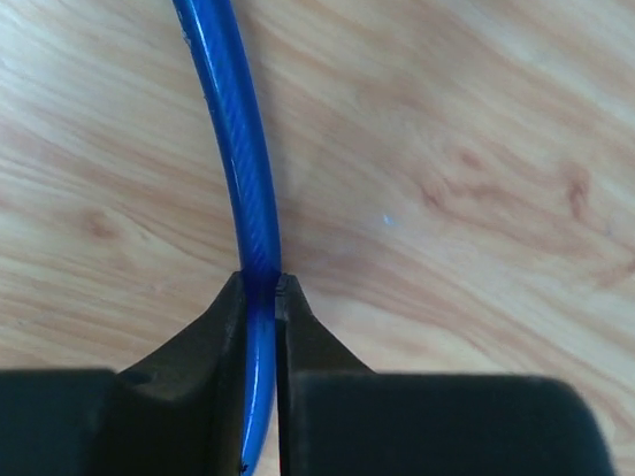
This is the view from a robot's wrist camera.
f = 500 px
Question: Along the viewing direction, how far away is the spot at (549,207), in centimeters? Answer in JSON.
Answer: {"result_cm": 15.4}

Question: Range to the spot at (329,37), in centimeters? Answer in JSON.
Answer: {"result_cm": 12.1}

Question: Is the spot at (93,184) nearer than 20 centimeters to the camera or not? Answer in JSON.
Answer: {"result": true}

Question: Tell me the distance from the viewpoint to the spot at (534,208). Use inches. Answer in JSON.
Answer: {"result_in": 6.1}

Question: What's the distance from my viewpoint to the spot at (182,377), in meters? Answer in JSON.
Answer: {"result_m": 0.073}

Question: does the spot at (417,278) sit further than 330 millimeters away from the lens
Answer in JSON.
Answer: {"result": false}

